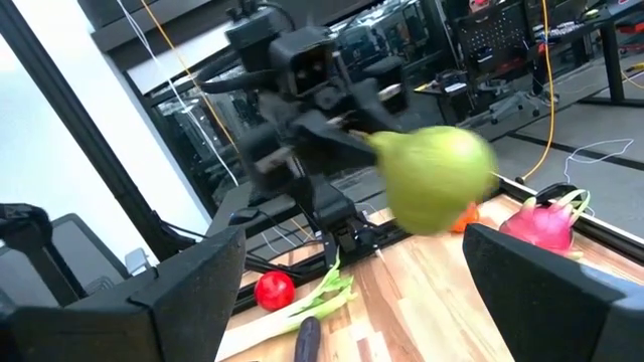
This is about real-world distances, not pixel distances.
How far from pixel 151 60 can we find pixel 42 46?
3031 mm

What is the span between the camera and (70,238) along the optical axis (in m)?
1.690

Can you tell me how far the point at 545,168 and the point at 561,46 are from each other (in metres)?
0.849

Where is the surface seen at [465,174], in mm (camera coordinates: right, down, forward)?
(80, -4, 190)

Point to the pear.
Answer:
(438, 181)

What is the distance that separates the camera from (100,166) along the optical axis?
616 mm

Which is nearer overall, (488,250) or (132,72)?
(488,250)

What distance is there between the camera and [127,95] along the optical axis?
3.141 m

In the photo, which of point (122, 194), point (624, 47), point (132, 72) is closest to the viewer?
point (122, 194)

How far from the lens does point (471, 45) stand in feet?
6.928

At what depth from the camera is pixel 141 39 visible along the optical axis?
121.17 inches

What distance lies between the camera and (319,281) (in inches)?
28.23

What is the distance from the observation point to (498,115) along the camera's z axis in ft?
11.120

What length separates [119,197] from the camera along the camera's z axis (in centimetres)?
63.5

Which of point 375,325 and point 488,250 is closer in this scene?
point 488,250

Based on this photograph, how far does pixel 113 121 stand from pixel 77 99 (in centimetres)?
280.8

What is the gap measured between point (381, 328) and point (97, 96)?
10.901ft

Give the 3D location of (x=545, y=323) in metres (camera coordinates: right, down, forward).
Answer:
(0.048, 0.032, 0.071)
